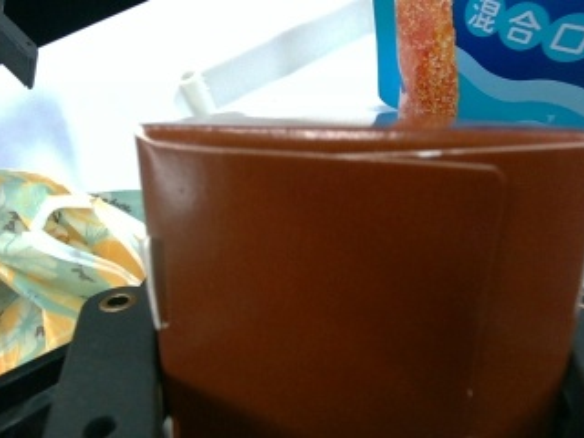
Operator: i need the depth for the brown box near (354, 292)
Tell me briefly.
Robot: 55 millimeters, roughly.
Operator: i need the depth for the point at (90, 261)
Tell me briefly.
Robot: 179 millimeters, roughly.
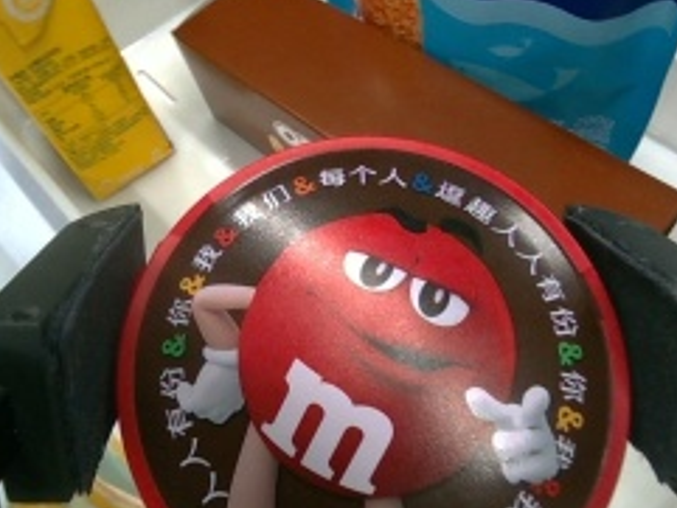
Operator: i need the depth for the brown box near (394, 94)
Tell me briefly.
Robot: 203 millimeters, roughly.
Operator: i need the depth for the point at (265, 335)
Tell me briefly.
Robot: 79 millimeters, roughly.
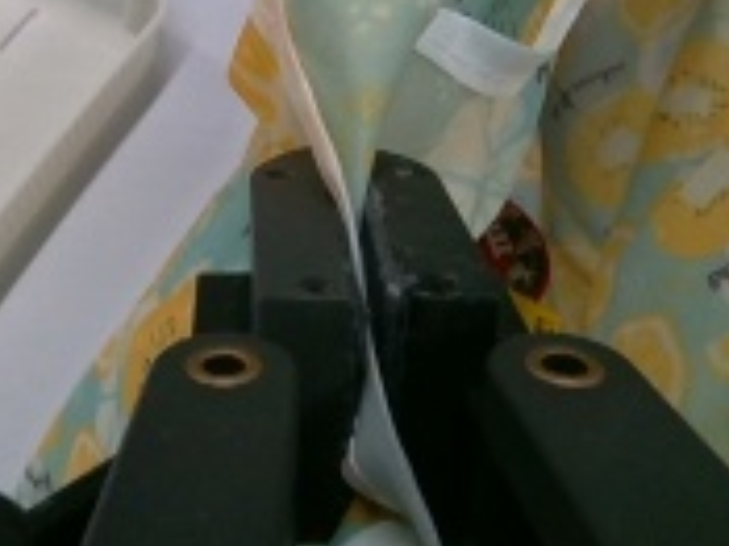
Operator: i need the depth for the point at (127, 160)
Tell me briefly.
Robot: 423 millimeters, roughly.
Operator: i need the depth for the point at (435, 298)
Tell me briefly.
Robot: 85 millimeters, roughly.
